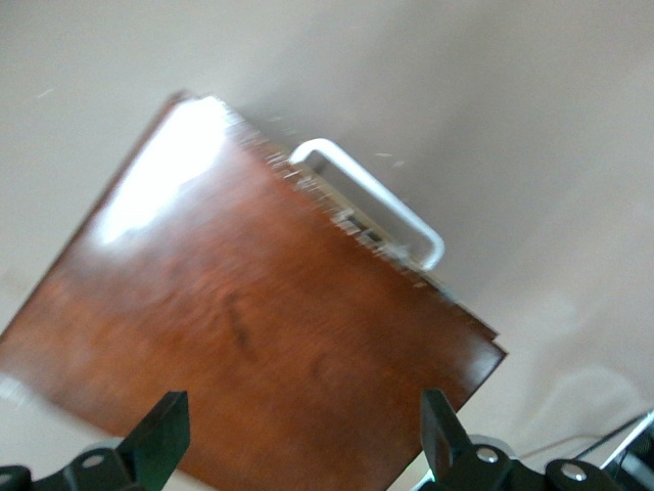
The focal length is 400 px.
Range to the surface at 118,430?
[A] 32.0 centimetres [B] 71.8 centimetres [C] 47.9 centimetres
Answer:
[A] 32.0 centimetres
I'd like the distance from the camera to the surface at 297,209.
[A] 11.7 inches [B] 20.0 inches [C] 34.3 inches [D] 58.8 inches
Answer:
[A] 11.7 inches
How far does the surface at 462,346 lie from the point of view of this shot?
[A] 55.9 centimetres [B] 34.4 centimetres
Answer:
[B] 34.4 centimetres
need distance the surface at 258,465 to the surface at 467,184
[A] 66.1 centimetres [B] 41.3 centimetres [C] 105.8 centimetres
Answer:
[B] 41.3 centimetres
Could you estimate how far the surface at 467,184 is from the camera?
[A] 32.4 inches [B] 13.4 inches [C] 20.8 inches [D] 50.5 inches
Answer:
[C] 20.8 inches
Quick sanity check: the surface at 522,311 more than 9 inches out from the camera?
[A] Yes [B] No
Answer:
[A] Yes
